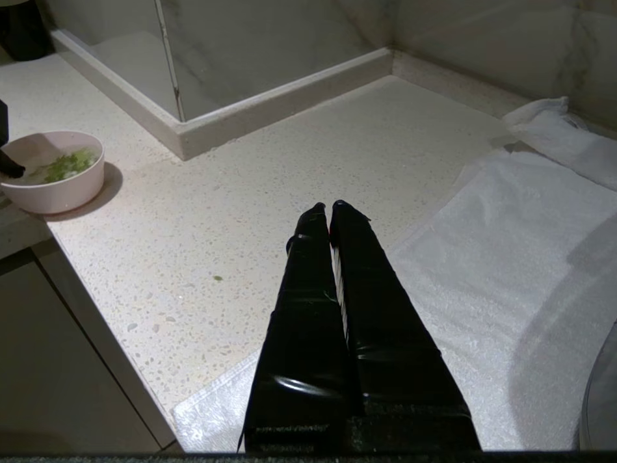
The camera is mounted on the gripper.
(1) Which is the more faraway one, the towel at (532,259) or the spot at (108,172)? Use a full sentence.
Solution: For the towel at (532,259) versus the spot at (108,172), the deeper object is the spot at (108,172).
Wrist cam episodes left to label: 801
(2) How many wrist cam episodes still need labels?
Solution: 801 episodes
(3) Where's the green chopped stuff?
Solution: It's inside the pink bowl on the left.
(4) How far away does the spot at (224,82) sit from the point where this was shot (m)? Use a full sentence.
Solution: In camera coordinates, the spot at (224,82) has a depth of 0.514 m.
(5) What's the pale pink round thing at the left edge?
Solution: A small bowl
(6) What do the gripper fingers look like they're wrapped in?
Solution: They look wrapped in shiny black tape.
